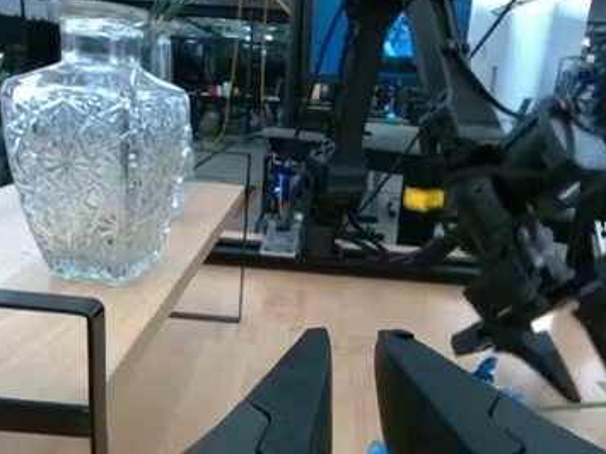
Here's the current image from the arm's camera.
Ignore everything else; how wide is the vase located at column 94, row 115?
8.9 cm or so.
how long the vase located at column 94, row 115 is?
It's about 13.3 cm long.
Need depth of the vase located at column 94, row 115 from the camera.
Looks like 24.6 cm.
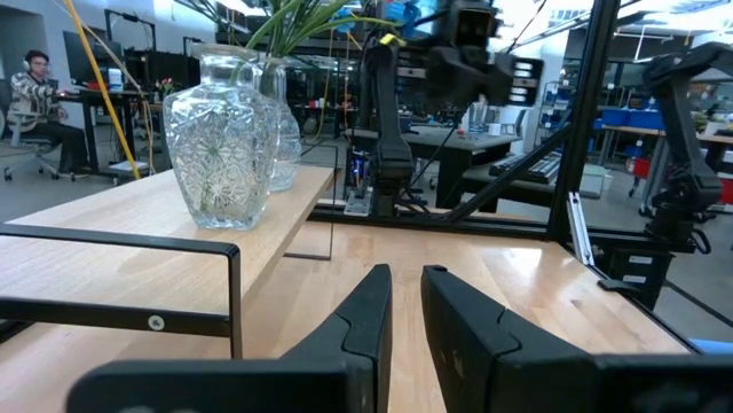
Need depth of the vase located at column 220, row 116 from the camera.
Looks like 24.4 cm.
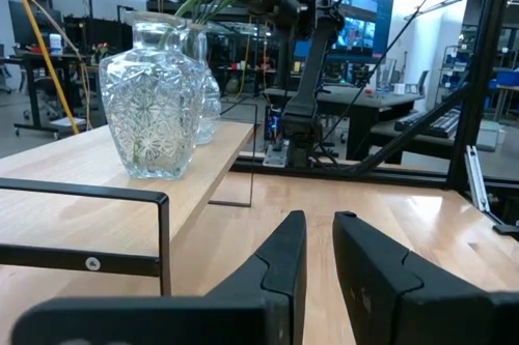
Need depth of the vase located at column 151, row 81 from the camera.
Looks like 24.4 cm.
